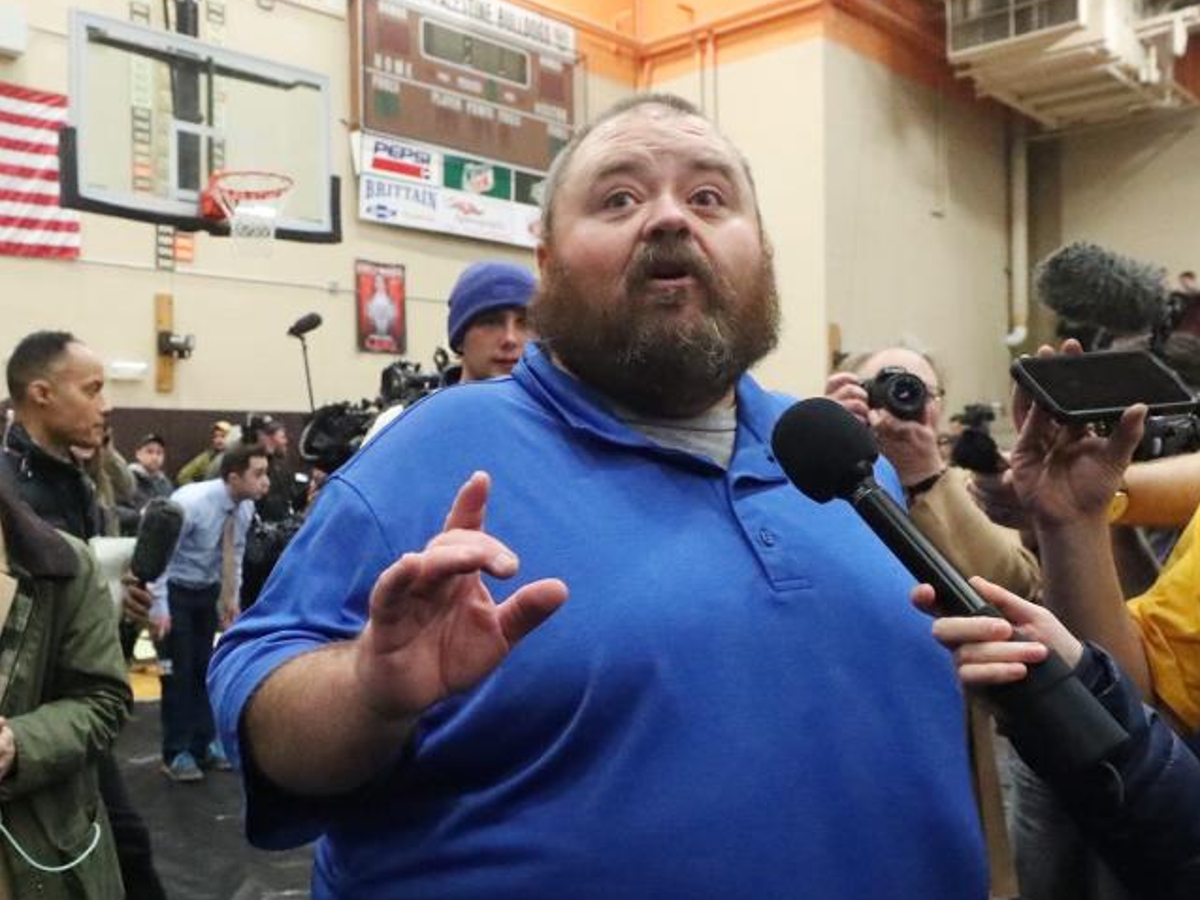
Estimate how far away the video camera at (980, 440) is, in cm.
170.4
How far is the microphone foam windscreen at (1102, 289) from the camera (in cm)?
221.7
